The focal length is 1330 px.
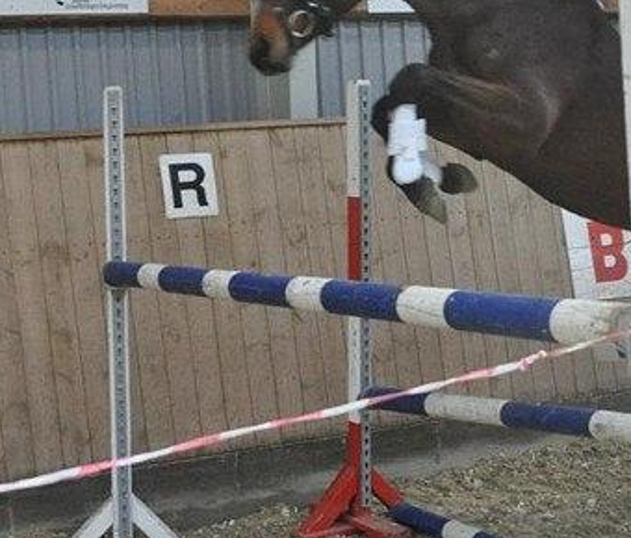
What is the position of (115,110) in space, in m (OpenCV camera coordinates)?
(-0.56, -0.45, 3.82)

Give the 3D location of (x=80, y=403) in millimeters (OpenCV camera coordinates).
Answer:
(-771, 445, 4467)

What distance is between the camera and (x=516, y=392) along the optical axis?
503 centimetres

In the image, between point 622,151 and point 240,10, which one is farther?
point 240,10

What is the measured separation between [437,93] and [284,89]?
1.91m

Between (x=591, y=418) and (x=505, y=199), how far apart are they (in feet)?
6.98

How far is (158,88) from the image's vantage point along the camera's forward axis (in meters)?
5.06

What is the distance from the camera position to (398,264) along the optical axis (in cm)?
490

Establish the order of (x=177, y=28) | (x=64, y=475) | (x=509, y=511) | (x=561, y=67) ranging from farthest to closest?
(x=177, y=28) → (x=509, y=511) → (x=561, y=67) → (x=64, y=475)

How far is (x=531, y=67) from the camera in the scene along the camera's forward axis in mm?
3414

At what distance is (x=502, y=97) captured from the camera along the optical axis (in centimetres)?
329

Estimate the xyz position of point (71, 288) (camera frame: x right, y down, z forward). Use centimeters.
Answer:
(-81, 7, 450)

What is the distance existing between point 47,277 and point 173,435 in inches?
26.6

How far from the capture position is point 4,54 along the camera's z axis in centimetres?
484

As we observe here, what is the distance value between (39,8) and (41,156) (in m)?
0.64

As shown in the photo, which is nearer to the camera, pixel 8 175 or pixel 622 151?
pixel 622 151

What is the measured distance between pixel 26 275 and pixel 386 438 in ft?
4.63

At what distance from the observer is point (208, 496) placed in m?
4.59

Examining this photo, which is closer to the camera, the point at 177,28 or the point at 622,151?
the point at 622,151

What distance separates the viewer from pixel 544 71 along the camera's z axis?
3436mm

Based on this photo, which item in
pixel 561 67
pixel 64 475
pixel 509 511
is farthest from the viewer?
pixel 509 511

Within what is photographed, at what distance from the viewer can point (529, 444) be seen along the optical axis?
5.05 m

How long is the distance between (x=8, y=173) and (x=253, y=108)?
1069 mm
